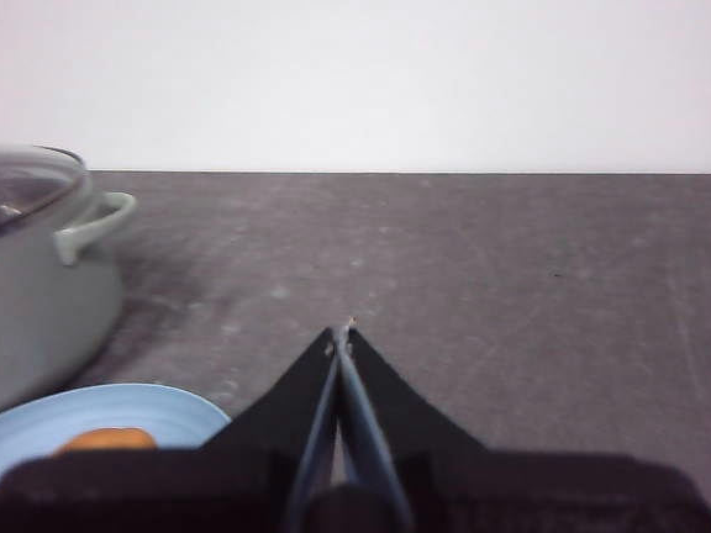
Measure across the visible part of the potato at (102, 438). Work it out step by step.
Actual size ≈ 4.1 cm
Edges: (69, 441), (152, 436)
Apparent size = √((152 − 69)² + (441 − 436)²) = 83 px
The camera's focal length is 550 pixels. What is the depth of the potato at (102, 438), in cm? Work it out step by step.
Depth = focal length × actual size ÷ apparent size = 550 × 4.1 ÷ 83 = 27.2 cm
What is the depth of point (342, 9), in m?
0.723
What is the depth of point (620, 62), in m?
0.690
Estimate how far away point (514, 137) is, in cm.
75.3
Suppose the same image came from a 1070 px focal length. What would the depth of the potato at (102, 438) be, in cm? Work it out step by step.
Depth = focal length × actual size ÷ apparent size = 1070 × 4.1 ÷ 83 = 52.9 cm
